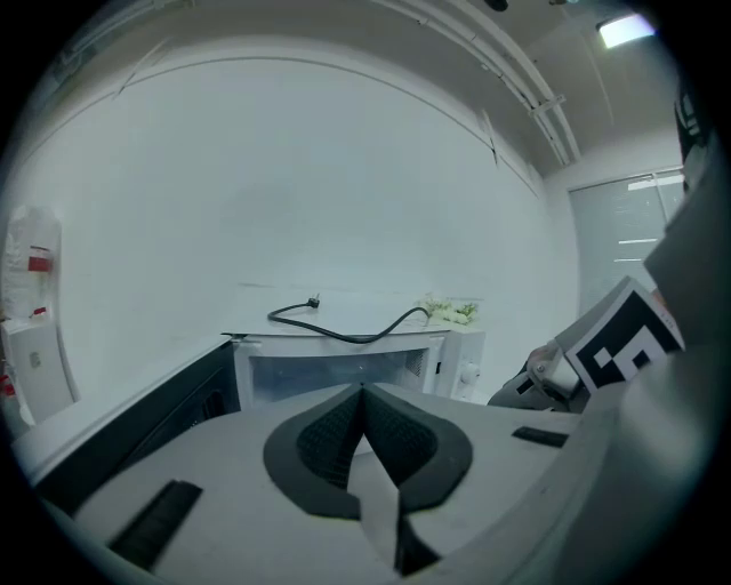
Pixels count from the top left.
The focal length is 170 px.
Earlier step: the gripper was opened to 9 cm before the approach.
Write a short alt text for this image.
A robot gripper faces a white microwave in a white-walled room.

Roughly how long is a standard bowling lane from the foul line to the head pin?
About 18 metres (60 feet)

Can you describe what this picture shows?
A wide fisheye view past a dark gripper shows a white microwave with a black power cord lying on top, in front of a plain white wall.

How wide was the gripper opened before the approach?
9 cm

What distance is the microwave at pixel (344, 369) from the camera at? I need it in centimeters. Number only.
52.4

